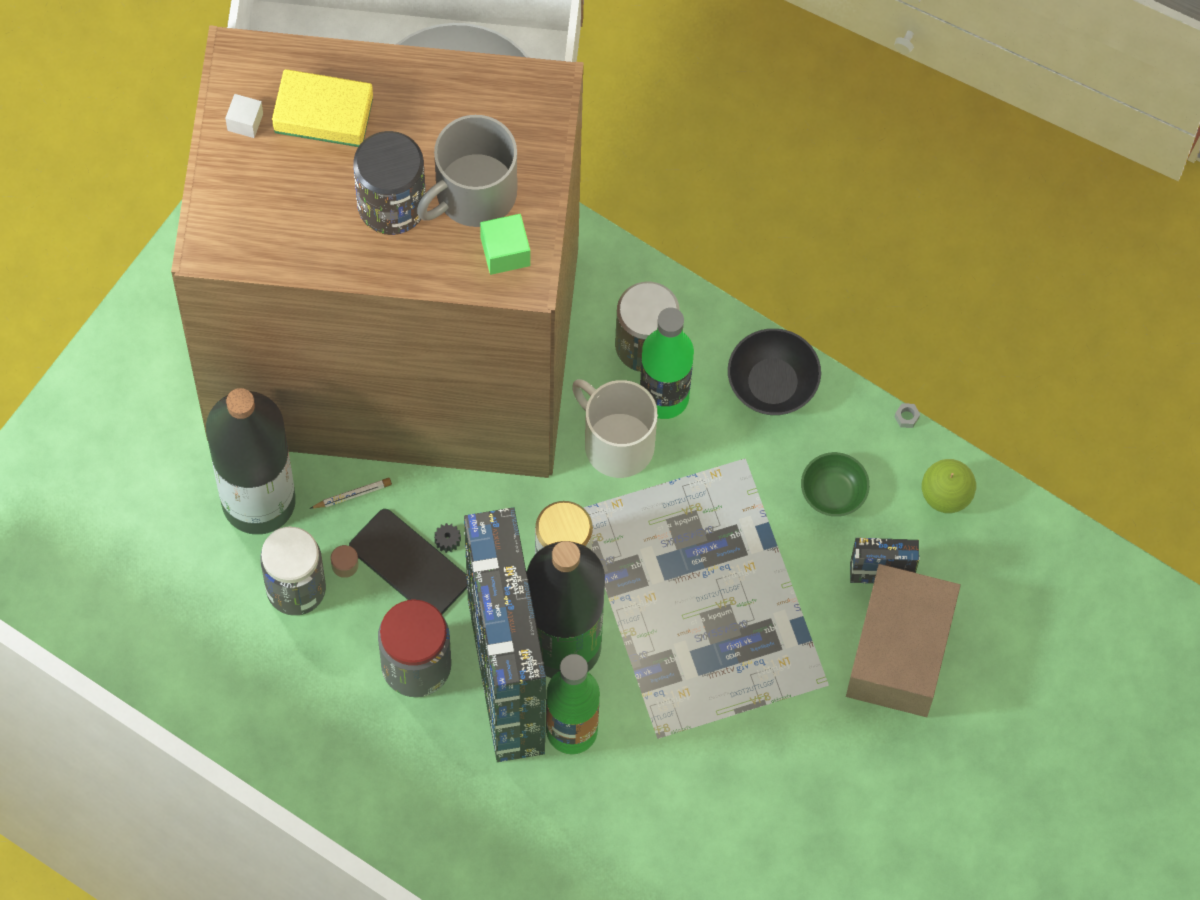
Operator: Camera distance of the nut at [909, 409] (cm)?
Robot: Roughly 463 cm.
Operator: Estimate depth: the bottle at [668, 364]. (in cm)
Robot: Roughly 448 cm.
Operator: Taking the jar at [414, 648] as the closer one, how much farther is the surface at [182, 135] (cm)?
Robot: Roughly 125 cm.
